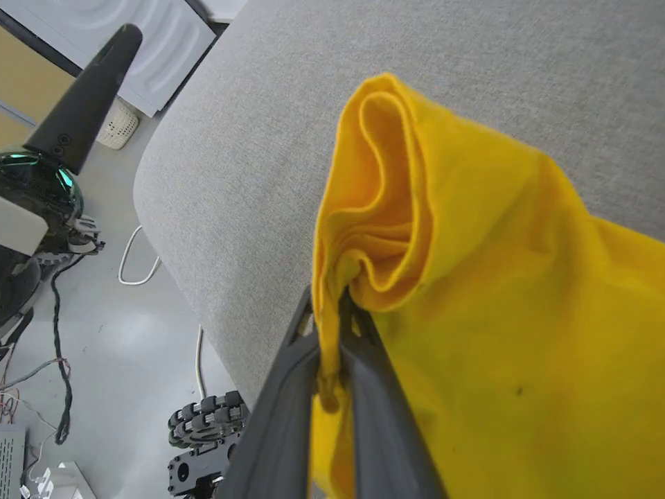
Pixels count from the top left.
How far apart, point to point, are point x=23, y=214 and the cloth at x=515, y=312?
0.212 metres.

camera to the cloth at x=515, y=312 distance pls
0.128 metres.

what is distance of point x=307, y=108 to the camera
0.260 metres.

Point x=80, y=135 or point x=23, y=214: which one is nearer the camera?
Point x=23, y=214.

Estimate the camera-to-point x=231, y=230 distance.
0.280 metres.

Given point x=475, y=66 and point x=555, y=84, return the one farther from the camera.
Point x=475, y=66.

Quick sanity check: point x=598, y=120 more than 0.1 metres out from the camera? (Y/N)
Y.

